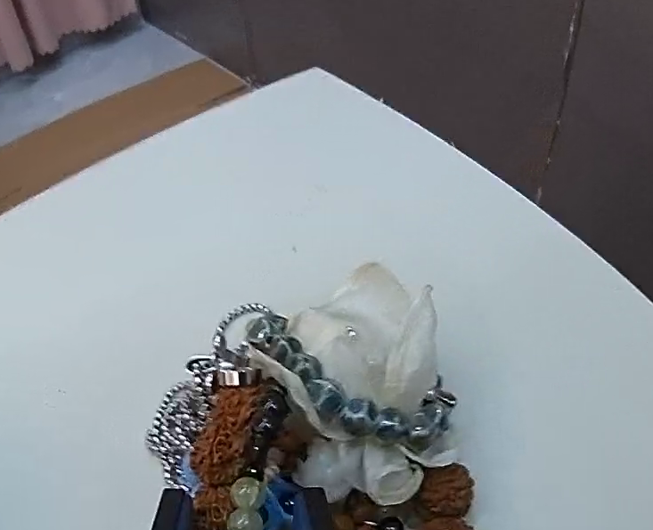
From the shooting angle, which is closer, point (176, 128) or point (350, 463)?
point (350, 463)

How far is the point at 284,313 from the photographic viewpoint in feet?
0.684

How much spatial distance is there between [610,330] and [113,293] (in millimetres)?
204

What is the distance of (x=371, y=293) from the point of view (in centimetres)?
16.5

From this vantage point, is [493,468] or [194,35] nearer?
[493,468]

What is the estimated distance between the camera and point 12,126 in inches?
48.65

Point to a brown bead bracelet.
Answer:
(226, 448)

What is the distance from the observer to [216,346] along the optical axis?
7.78 inches

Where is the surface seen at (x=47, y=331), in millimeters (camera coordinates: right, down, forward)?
(-115, 25, 205)

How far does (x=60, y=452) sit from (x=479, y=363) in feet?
0.503

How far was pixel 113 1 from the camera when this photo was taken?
57.60 inches

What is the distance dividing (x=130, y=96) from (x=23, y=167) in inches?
12.91

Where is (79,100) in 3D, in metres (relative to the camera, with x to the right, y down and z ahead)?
(-0.619, -0.454, 1.290)

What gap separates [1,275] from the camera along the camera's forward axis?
0.755 feet

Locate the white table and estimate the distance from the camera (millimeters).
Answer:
(75,314), 211 millimeters

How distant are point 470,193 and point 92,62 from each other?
4.982ft

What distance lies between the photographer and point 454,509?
0.142m

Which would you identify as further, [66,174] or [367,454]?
[66,174]

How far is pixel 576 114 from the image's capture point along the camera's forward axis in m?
0.578
